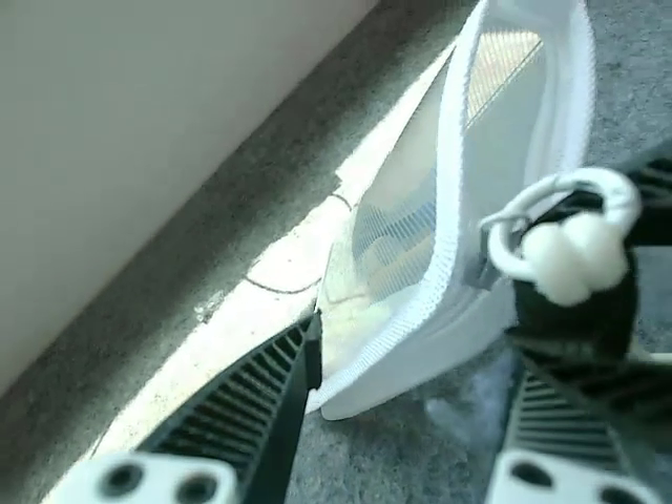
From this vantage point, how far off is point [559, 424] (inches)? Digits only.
3.2

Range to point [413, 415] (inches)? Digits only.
10.4

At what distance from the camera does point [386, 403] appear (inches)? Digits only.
10.8

